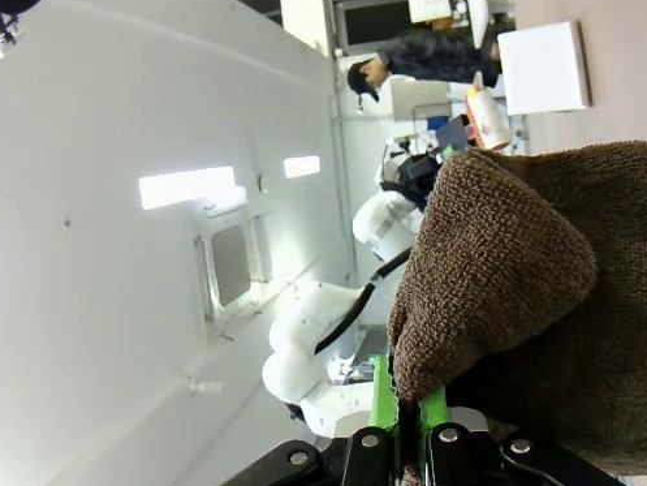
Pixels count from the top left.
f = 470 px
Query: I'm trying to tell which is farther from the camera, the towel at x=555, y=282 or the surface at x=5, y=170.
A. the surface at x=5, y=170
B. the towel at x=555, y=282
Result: A
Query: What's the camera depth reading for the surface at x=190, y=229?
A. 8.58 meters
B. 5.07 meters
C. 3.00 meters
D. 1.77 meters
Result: C
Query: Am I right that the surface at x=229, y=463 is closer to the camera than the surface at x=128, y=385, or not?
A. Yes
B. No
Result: B
